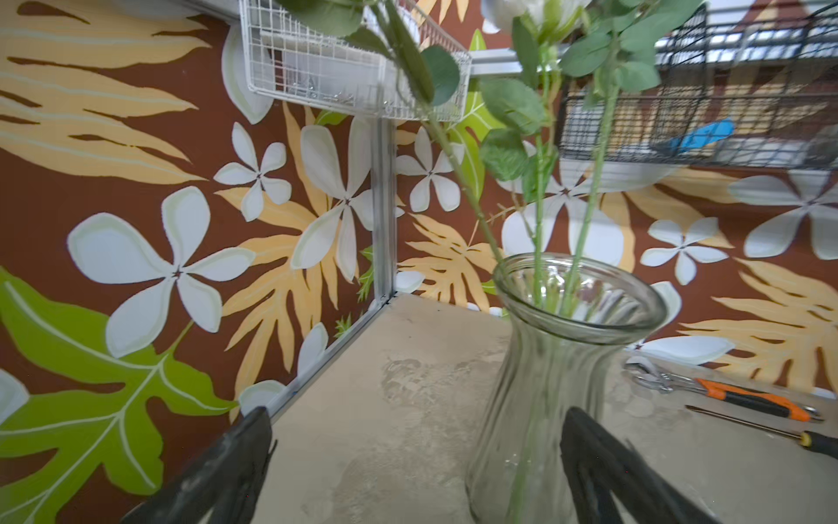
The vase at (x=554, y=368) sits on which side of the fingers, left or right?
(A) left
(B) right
B
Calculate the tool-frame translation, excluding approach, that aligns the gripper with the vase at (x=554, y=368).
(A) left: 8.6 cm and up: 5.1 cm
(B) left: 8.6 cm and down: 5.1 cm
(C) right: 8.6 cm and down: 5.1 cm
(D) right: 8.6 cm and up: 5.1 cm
C
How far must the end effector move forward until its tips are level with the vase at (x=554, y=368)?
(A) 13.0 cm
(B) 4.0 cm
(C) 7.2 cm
C
